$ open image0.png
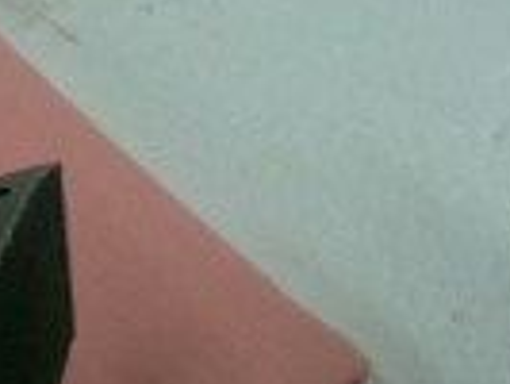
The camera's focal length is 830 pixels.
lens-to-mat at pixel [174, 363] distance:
5 in
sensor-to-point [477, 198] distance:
6 in
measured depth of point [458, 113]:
6 in
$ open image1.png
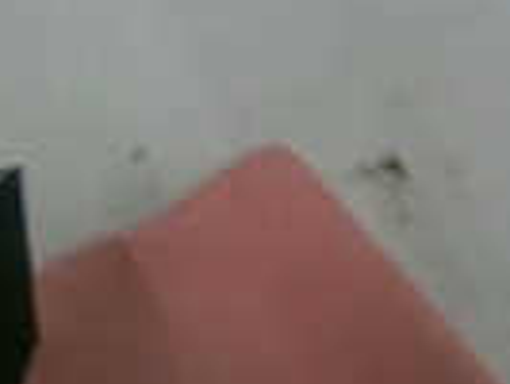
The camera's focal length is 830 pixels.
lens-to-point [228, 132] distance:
6 in
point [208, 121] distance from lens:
6 in
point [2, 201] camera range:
4 in
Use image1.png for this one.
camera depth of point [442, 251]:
5 in
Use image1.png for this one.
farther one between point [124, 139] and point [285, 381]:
point [124, 139]
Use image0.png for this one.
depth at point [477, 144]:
6 in
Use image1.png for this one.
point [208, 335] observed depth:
5 in
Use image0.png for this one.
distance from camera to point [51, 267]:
4 in
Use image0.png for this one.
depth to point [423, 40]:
7 in
